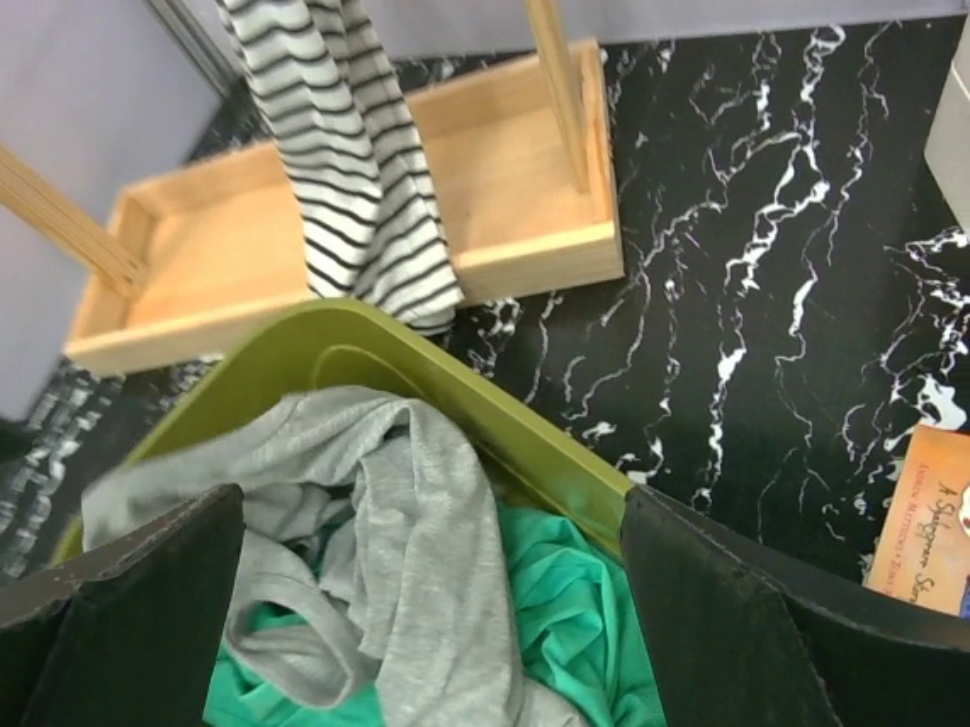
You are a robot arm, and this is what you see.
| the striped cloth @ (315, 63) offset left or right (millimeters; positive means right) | -68 |
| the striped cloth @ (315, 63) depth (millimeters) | 396 |
